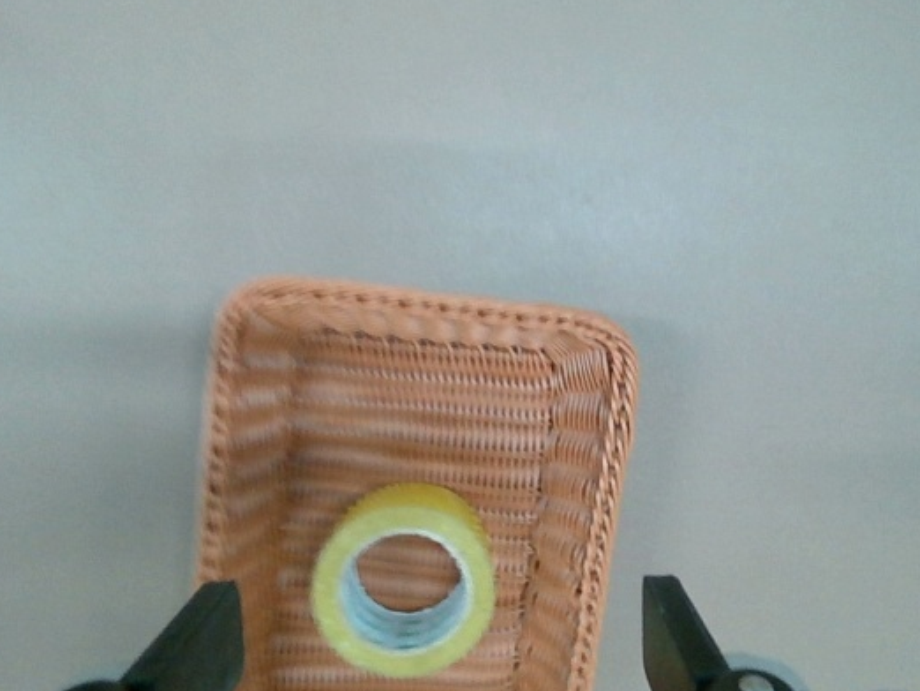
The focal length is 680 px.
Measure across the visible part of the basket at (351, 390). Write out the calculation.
Physical span ≈ 24.0 cm
Edges: (201, 516), (610, 547)
Span in the image = √((610 - 201)² + (547 - 516)²) = 410 px
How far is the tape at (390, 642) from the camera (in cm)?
41.2
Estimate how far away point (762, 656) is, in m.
0.480
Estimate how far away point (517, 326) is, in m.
0.419
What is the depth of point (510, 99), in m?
0.429
